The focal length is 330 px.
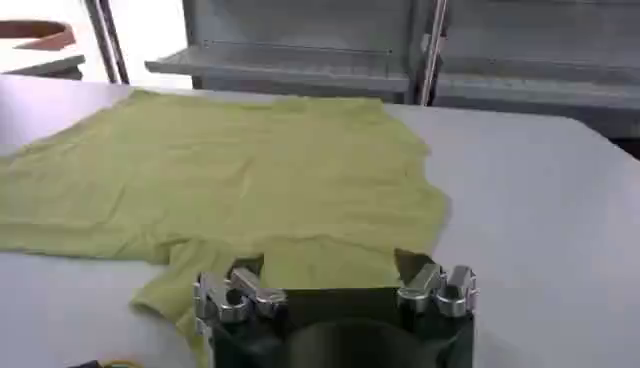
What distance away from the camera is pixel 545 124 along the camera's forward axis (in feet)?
1.886

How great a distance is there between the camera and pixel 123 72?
42.31 inches

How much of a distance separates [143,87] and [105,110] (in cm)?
13.4

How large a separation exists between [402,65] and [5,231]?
119.6 centimetres

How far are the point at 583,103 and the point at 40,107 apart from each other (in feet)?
4.377

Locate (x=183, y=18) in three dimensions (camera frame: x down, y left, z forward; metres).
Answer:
(-0.716, 0.586, 1.369)

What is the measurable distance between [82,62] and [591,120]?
1.803 meters

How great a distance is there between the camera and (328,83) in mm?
1095

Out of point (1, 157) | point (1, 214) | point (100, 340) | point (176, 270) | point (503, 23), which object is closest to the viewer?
point (100, 340)

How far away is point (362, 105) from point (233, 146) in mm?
265

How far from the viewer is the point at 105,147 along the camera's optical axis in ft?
1.439

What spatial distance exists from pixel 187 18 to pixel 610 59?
1670 mm

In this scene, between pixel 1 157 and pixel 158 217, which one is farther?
pixel 1 157

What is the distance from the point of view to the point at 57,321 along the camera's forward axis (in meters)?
0.222

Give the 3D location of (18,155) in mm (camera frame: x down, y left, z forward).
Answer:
(-44, 381, 408)

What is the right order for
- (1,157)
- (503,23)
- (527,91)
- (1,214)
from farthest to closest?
(503,23), (527,91), (1,157), (1,214)

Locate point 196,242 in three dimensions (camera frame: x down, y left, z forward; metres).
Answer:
(0.045, 0.110, 0.286)

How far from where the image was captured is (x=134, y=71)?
6.054 ft

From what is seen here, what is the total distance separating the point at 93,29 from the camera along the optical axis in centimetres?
175.5

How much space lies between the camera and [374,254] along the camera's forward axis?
283mm

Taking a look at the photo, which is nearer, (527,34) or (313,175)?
(313,175)

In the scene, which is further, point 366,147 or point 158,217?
point 366,147

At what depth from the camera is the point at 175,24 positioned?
5.385ft
